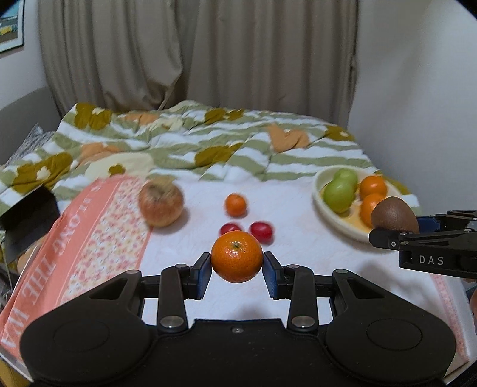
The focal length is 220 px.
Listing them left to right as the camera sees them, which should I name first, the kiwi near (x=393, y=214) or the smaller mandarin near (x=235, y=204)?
the smaller mandarin
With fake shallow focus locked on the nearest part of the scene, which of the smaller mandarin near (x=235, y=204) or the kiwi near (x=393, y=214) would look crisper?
the kiwi
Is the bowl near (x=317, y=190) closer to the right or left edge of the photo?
right
